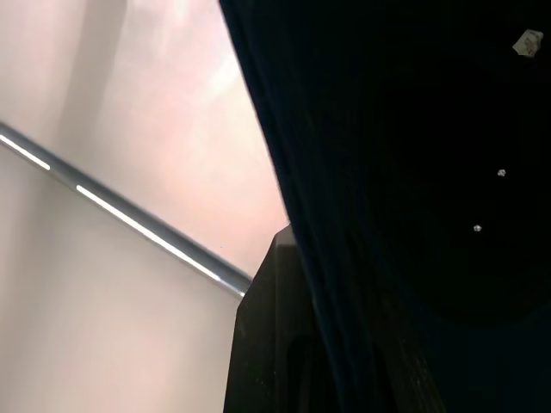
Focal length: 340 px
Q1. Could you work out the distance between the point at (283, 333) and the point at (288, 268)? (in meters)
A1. 0.014

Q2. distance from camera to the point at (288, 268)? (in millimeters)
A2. 71

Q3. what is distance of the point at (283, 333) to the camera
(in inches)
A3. 2.5

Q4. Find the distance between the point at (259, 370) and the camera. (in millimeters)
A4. 59

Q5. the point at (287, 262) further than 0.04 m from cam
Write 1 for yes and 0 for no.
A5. 1

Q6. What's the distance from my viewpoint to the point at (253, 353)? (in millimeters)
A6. 62

